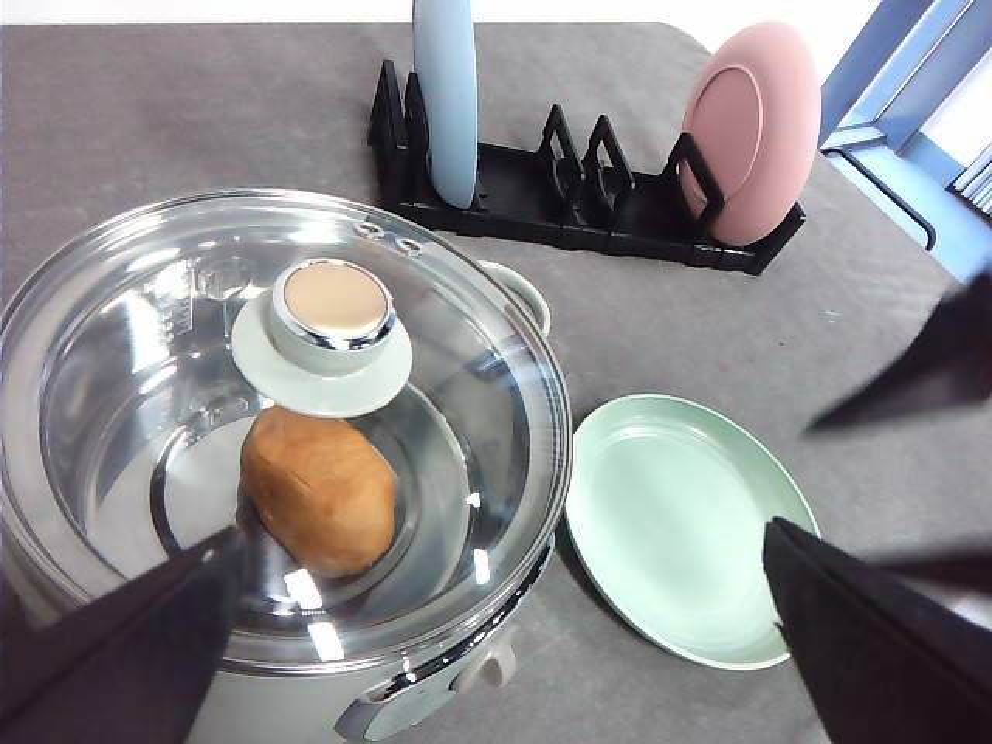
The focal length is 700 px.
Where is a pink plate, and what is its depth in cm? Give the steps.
Pixel: (752, 115)
Endpoints: (732, 37), (781, 220)
Size in the image = sqrt((781 - 732)**2 + (220 - 37)**2) = 189 px
Actual size ~ 17.5 cm
Distance from the camera = focal length * actual size / size in the image = 700 * 17.5 / 189 = 64.8 cm
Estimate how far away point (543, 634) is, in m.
0.428
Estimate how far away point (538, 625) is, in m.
0.431
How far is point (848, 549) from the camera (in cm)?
55.8
